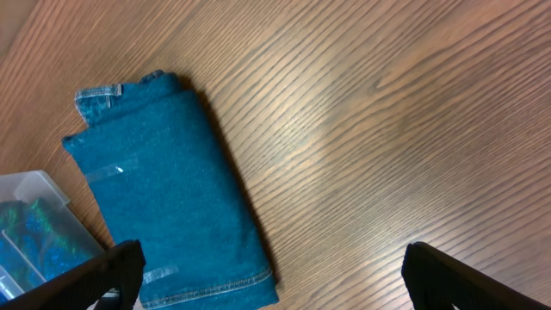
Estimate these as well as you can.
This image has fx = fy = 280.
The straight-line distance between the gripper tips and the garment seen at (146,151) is 26.1 cm.
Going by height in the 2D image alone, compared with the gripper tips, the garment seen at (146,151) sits higher.
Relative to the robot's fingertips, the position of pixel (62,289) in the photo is lower.
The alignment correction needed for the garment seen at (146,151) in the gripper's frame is 14.2 cm left and 5.5 cm down.
